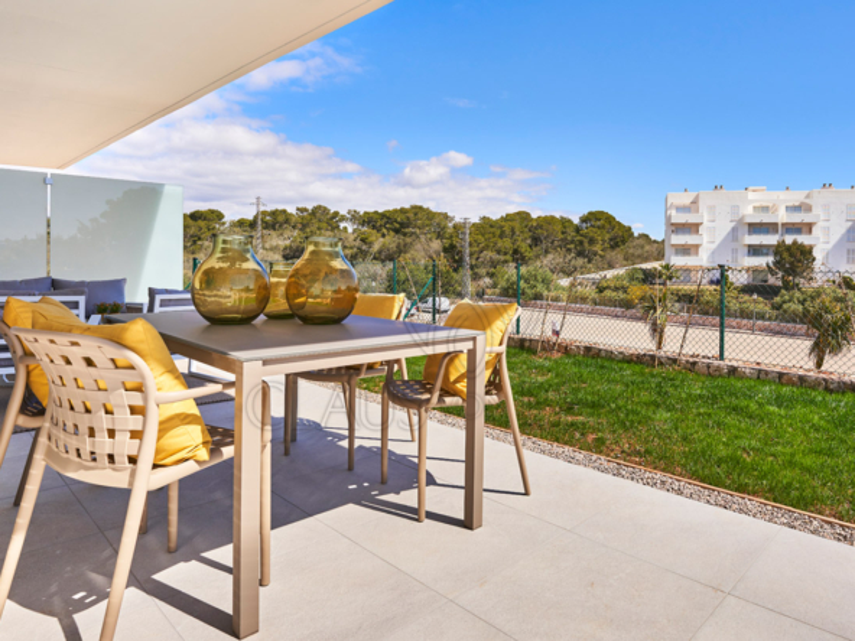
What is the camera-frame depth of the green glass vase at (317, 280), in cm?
206.6
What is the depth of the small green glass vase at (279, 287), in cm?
232.4
